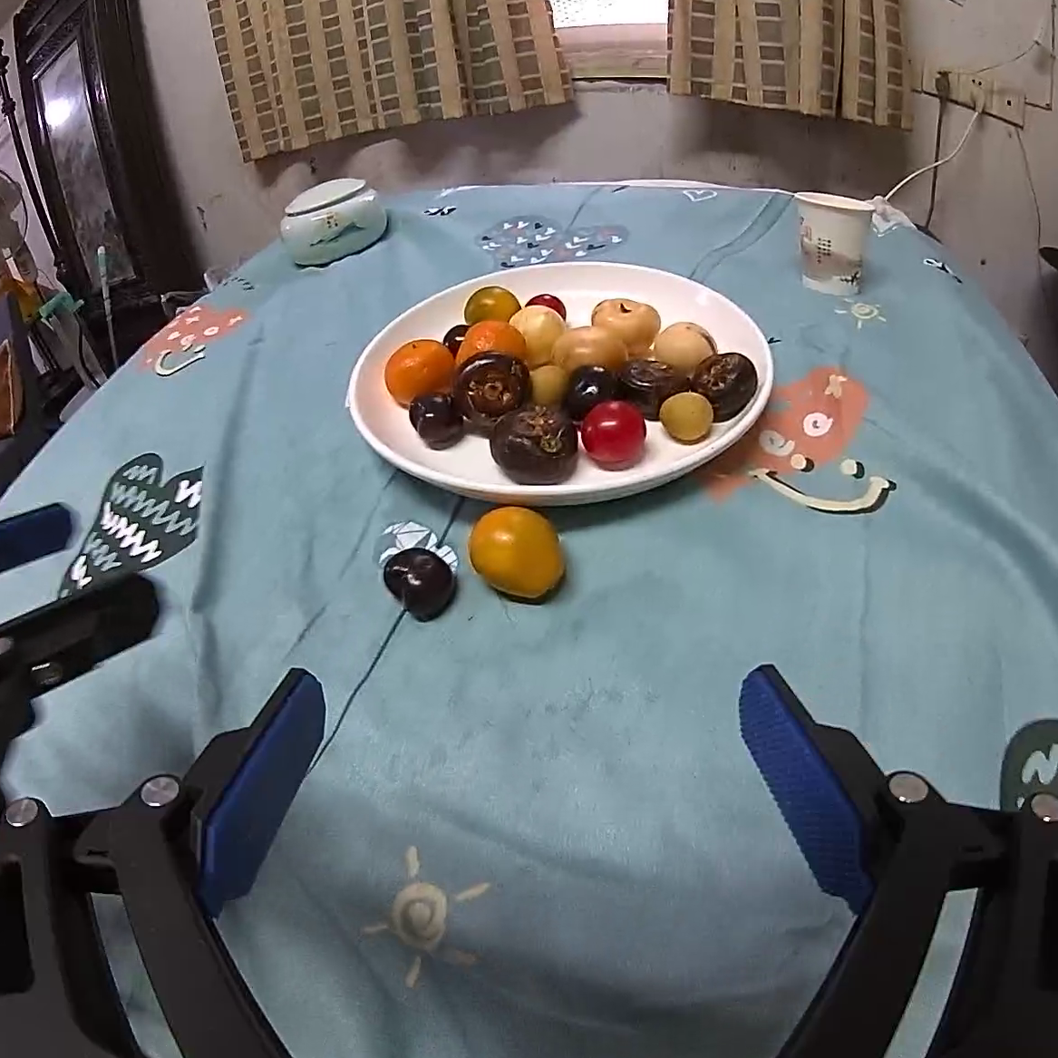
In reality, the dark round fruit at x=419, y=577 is 33 mm wide.
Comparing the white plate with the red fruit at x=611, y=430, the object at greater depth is the white plate.
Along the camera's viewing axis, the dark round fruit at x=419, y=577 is 236 mm out.
